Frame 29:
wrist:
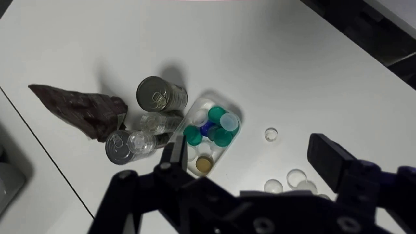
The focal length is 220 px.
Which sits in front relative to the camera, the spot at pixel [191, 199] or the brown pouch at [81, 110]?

spot at pixel [191, 199]

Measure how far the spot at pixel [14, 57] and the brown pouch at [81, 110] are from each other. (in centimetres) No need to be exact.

44

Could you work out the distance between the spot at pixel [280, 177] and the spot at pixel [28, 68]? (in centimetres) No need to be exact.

79

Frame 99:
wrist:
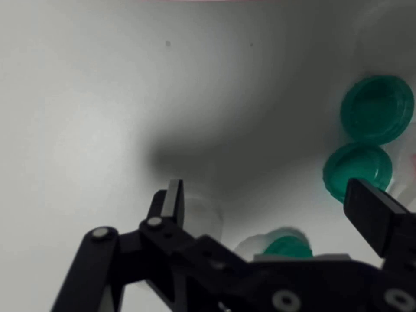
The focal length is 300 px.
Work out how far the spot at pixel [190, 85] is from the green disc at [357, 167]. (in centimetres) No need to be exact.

11

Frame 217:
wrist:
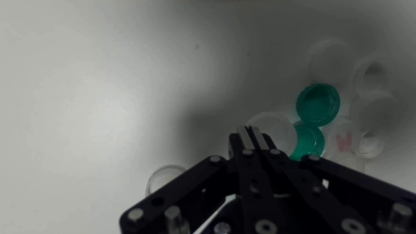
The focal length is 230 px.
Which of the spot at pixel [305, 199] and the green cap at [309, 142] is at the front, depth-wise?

spot at pixel [305, 199]

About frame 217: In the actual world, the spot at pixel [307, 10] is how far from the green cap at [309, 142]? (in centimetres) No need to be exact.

12

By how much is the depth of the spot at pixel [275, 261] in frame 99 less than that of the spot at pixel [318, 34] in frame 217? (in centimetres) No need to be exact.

12

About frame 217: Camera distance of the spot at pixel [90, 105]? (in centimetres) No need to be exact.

18

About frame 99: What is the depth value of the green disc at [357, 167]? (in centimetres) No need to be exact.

19

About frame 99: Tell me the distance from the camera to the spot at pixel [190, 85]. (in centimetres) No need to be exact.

17

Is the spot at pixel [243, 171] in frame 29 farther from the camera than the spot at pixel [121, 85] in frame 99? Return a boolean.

true

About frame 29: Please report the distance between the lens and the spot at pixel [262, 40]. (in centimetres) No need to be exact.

50

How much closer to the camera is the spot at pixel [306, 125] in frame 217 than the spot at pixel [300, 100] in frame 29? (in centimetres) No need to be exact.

25

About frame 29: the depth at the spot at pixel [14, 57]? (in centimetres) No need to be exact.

71

